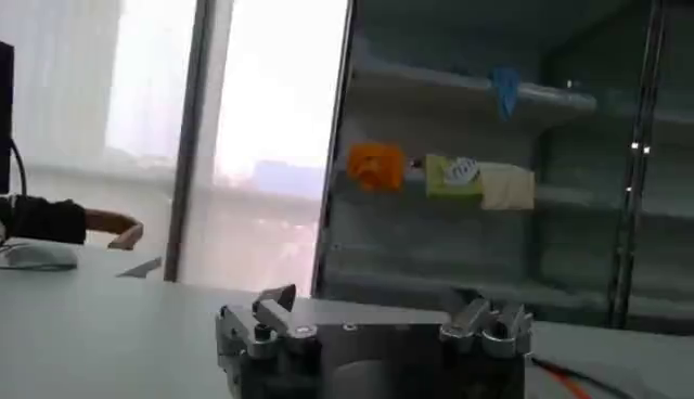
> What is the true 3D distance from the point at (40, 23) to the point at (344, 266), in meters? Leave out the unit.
1.80
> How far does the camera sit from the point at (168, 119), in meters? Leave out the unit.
1.70
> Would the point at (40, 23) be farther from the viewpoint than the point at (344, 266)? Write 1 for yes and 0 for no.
1
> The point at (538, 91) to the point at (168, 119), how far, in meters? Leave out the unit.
1.59
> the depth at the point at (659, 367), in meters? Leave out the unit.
0.51
